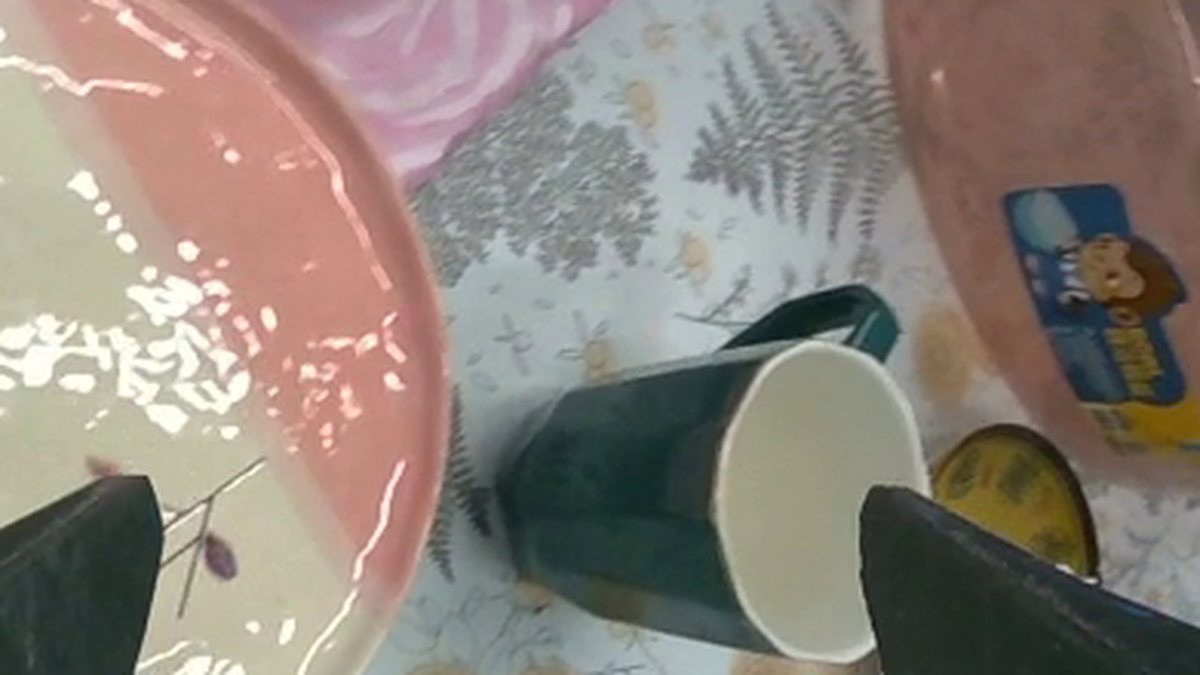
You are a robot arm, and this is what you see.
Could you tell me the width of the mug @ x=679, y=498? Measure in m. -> 0.076 meters, roughly.
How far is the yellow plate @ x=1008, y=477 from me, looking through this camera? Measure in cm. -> The yellow plate @ x=1008, y=477 sits about 52.6 centimeters away.
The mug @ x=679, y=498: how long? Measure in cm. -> I'd say 12.5 centimeters.
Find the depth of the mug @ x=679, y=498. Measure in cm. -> That's 29.8 centimeters.
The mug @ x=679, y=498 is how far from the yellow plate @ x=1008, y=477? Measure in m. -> Roughly 0.287 meters.
